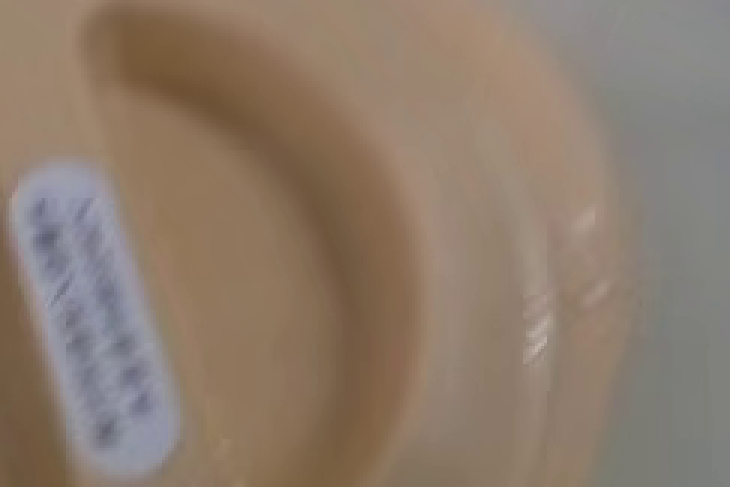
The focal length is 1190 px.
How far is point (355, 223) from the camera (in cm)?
15.5
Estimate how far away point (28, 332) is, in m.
0.142
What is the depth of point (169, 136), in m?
0.162
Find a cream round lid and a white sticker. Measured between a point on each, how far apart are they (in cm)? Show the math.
Cream round lid: pixel (289, 311), depth ~ 15.4 cm
White sticker: pixel (67, 229), depth ~ 14.8 cm
Gap across the image ~ 3.0 cm
Depth gap = 15.4 - 14.8 = 0.6 cm
Distance = sqrt(gap across the image**2 + depth gap**2) = sqrt(3.0**2 + 0.6**2) = 3.1 cm
